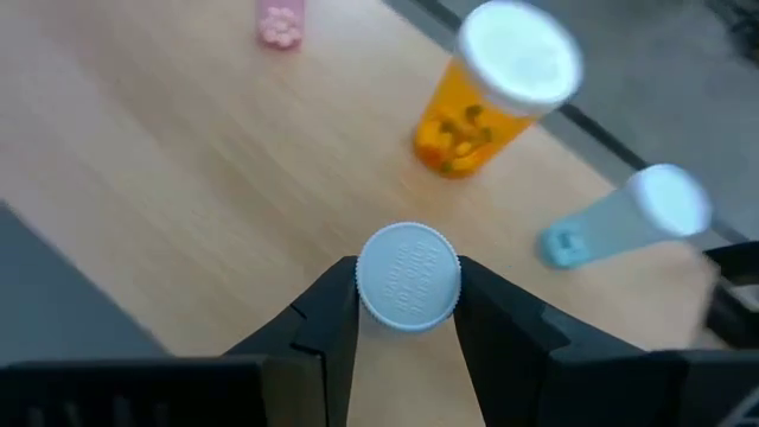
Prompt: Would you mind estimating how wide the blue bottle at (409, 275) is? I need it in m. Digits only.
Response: 0.026

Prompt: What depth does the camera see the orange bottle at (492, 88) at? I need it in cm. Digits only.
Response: 12.4

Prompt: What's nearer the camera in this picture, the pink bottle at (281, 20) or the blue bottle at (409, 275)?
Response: blue bottle

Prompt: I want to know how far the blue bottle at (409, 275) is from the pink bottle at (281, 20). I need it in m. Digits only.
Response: 0.161

